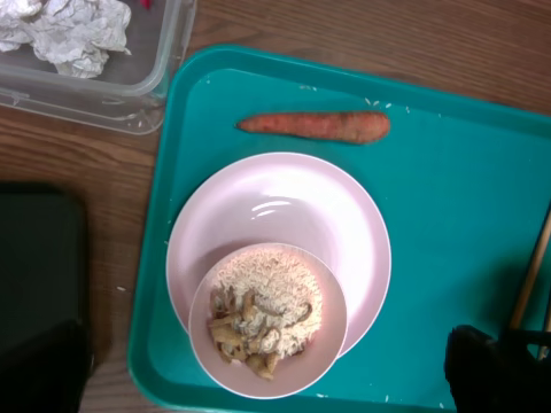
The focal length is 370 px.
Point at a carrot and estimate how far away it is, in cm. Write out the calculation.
Pixel: (316, 124)
Opposite edges: (237, 127), (389, 127)
Size in the image = 389 - 237 = 152 px
Real size ≈ 12.5 cm
Distance = focal length * real size / size in the image = 370 * 12.5 / 152 = 30.4 cm
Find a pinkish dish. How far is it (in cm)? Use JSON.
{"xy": [280, 207], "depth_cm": 31.8}
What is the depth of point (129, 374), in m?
0.313
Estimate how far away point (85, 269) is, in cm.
30.0
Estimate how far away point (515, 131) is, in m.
0.348
